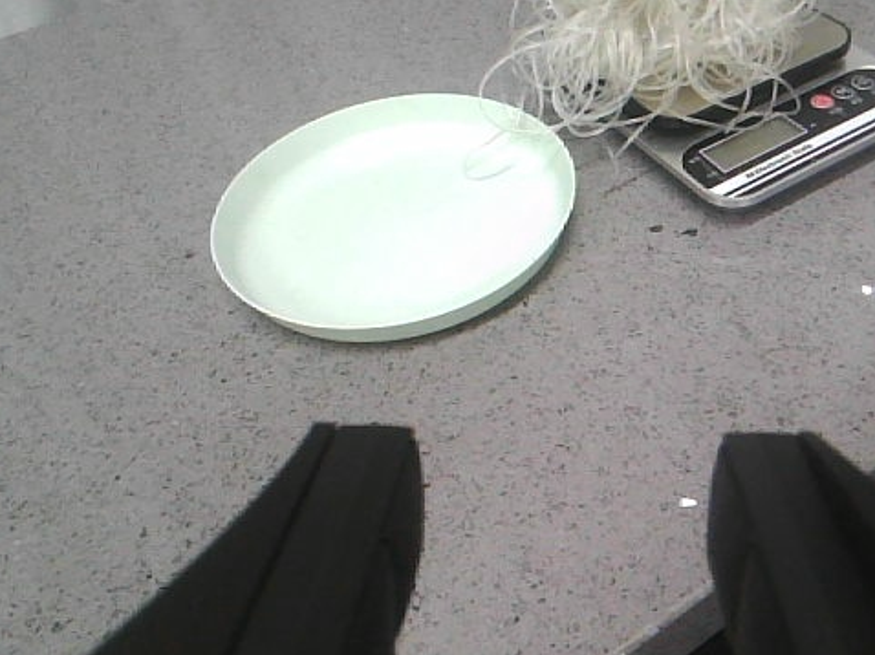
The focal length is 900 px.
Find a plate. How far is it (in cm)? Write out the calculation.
Pixel: (396, 211)
Opposite edges: (211, 256), (577, 182)
Apparent span = √((577 − 211)² + (256 − 182)²) = 373 px
Real span ≈ 17.9 cm
Distance from the camera = focal length × real span ÷ apparent span = 900 × 17.9 ÷ 373 = 43.2 cm
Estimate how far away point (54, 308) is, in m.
0.446
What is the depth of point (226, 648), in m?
0.074
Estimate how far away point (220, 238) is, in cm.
44.1
